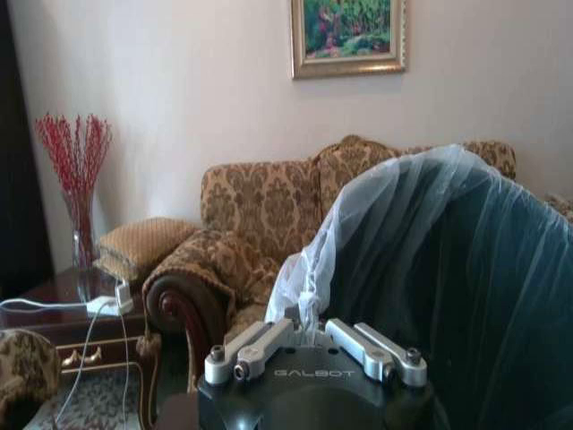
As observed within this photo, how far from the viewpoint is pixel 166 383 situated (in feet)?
4.548

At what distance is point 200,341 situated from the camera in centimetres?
123.0

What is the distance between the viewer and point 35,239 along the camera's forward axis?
6.268 ft

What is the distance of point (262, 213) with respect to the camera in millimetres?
1764

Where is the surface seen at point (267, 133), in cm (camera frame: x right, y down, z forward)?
(-15.9, -44.0, 204.1)

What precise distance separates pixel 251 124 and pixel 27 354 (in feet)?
4.976

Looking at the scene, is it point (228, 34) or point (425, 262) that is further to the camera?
point (228, 34)

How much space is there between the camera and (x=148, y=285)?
1.189 metres

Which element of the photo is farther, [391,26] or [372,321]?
[391,26]

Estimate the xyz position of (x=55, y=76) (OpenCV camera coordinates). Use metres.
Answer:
(-1.546, -0.691, 1.908)

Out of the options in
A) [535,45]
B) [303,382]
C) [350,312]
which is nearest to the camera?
[303,382]

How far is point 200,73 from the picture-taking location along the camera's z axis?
6.450ft

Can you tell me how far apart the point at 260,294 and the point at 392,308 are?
1.160m

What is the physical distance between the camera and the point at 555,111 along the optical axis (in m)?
2.154

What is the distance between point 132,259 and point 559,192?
298.5 centimetres

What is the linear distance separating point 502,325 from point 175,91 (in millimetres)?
2099

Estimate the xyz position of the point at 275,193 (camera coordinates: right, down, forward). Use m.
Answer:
(-0.089, -0.105, 1.777)

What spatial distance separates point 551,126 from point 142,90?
9.714 ft

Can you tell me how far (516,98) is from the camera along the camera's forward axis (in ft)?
6.969

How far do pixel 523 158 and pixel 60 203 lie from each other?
3363mm

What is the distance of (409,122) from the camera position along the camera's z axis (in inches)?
82.52

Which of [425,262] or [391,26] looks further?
[391,26]

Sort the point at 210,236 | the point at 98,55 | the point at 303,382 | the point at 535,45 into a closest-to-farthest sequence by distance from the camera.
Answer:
the point at 303,382
the point at 210,236
the point at 98,55
the point at 535,45
